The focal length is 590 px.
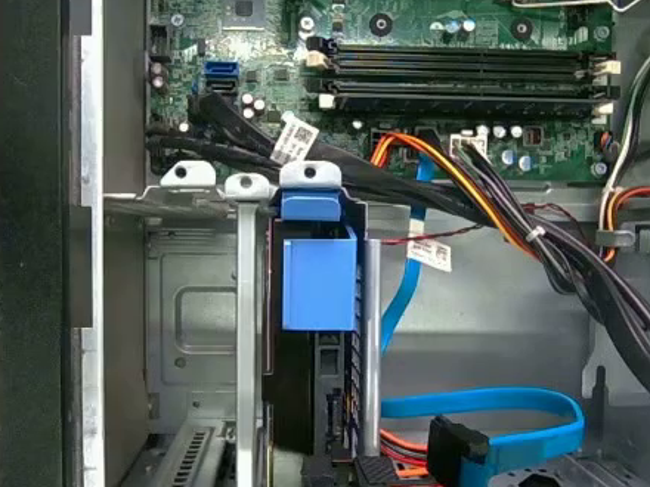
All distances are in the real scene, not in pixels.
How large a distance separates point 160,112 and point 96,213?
0.520 feet

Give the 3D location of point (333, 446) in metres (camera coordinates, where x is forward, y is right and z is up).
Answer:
(0.173, 0.002, -0.061)

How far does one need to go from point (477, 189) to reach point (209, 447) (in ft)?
0.57

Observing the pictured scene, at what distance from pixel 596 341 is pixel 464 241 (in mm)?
89

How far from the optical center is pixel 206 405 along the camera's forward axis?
316 millimetres

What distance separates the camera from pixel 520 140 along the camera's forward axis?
313mm

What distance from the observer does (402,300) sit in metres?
0.26

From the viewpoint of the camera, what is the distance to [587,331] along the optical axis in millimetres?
338

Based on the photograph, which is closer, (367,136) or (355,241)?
(355,241)

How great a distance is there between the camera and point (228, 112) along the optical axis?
0.25m

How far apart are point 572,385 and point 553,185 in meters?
0.12

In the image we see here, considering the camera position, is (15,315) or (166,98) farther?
(166,98)

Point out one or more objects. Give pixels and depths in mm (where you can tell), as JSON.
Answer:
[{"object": "metal drive cage", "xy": [191, 325], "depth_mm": 316}, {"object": "disk", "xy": [297, 393], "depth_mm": 173}, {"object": "blue flat cable", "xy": [519, 400]}]

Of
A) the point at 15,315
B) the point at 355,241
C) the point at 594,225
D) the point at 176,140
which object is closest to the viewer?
the point at 15,315

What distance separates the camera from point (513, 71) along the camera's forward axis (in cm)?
30.9

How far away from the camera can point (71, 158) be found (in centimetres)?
15.1

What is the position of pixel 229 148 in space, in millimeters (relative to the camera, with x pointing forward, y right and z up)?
(255, -42, 41)

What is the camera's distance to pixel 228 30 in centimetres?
30.4
